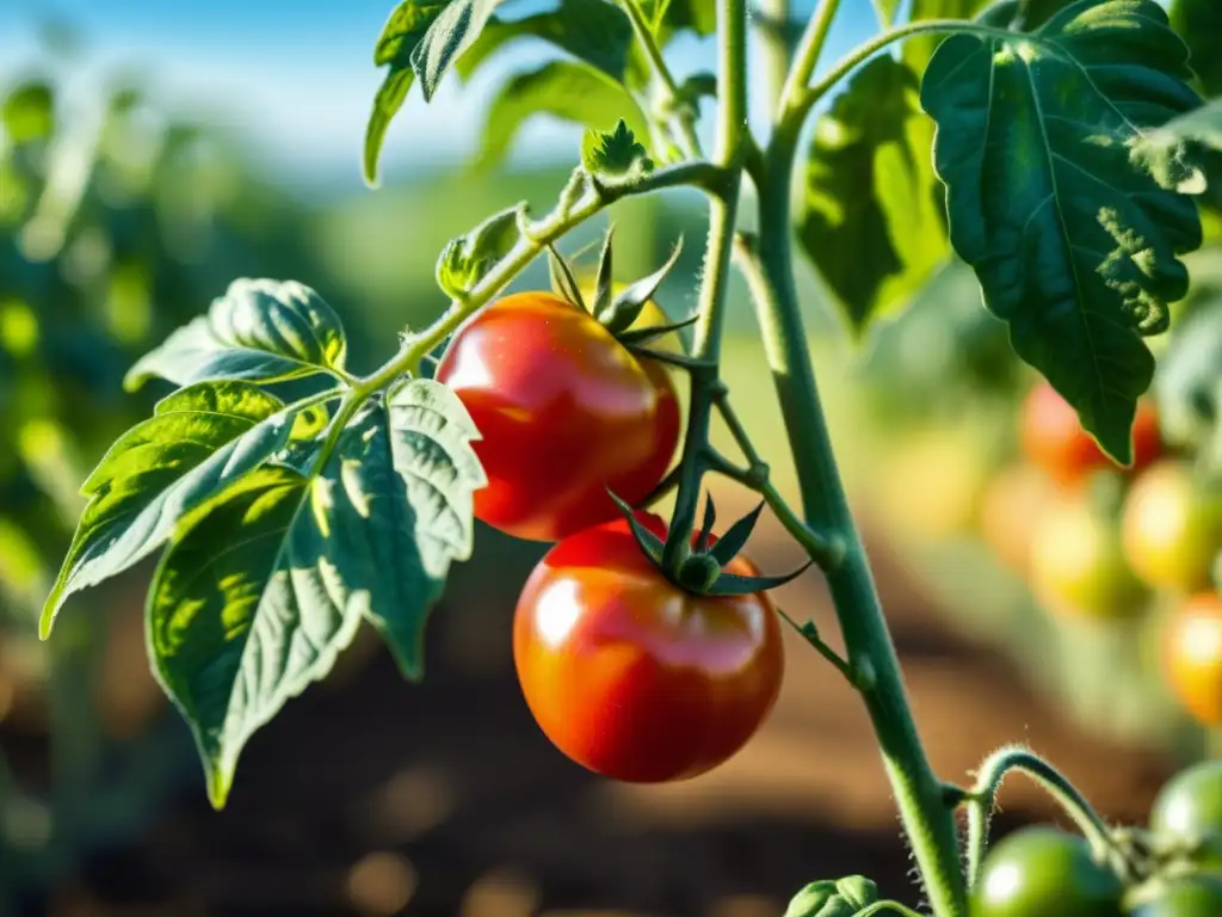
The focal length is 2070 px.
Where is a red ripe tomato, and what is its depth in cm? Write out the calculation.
Position in the image: (643, 660)
Edges: (520, 597), (760, 721)
Apparent span = √((760 - 520)² + (721 - 597)²) = 270 px
Real span ≈ 6.6 cm
Depth = focal length × real span / apparent span = 2070 × 6.6 / 270 = 50.6 cm
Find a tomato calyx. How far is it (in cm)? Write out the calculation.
Position in the image: (705, 555)
Edges: (608, 492), (801, 574)
Apparent span = √((801 - 608)² + (574 - 492)²) = 210 px
Real span ≈ 5.1 cm
Depth = focal length × real span / apparent span = 2070 × 5.1 / 210 = 50.3 cm
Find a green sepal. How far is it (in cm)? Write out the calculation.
Position in the image: (753, 582)
Edges: (705, 594), (814, 561)
Apparent span = √((814 - 705)² + (594 - 561)²) = 114 px
Real span ≈ 2.8 cm
Depth = focal length × real span / apparent span = 2070 × 2.8 / 114 = 50.8 cm
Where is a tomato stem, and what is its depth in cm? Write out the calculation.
Position in the image: (1048, 782)
Edges: (970, 792), (1127, 856)
Apparent span = √((1127 - 970)² + (856 - 792)²) = 170 px
Real span ≈ 3.9 cm
Depth = focal length × real span / apparent span = 2070 × 3.9 / 170 = 47.5 cm
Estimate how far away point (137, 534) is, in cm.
45.0
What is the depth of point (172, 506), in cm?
45.0
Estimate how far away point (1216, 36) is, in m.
0.574
